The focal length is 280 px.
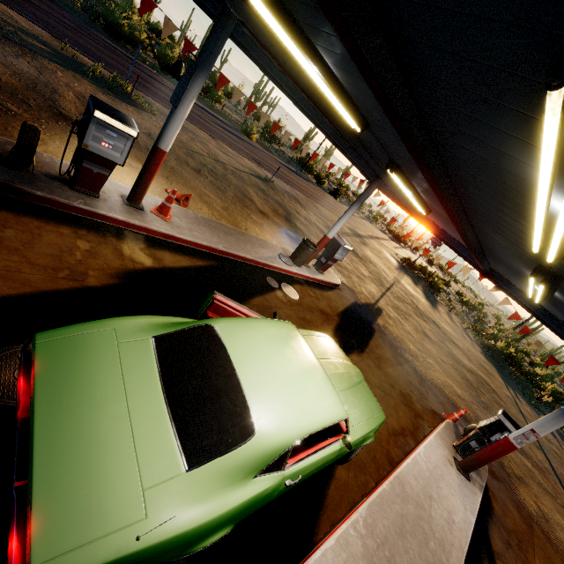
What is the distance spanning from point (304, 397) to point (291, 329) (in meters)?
1.10

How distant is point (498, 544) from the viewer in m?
5.93

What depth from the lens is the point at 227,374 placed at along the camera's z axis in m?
2.62

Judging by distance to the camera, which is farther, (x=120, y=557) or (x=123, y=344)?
(x=123, y=344)

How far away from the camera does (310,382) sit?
3203mm

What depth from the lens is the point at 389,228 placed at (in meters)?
59.1

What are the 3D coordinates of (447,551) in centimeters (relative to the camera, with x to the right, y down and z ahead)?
(265, 432, 453)

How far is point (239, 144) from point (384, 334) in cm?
1675

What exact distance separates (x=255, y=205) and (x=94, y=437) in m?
11.3

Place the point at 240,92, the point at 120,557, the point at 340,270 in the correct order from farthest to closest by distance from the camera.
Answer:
1. the point at 340,270
2. the point at 240,92
3. the point at 120,557

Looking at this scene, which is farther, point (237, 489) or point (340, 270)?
point (340, 270)

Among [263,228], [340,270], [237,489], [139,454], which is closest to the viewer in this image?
[139,454]

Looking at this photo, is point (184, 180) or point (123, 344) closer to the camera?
point (123, 344)

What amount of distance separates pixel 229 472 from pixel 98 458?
927 millimetres

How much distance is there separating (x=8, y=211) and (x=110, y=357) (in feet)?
11.4

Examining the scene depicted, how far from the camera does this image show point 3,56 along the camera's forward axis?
23.8 ft

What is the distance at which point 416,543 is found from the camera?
4.23 meters

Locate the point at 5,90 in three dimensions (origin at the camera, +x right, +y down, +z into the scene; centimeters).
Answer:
(-616, -427, 629)

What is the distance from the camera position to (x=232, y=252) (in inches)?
295

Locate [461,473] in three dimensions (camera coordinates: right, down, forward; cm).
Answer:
(424, 453, 667)

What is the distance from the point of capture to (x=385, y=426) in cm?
654

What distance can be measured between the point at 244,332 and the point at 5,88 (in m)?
8.24

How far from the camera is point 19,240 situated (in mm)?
3893
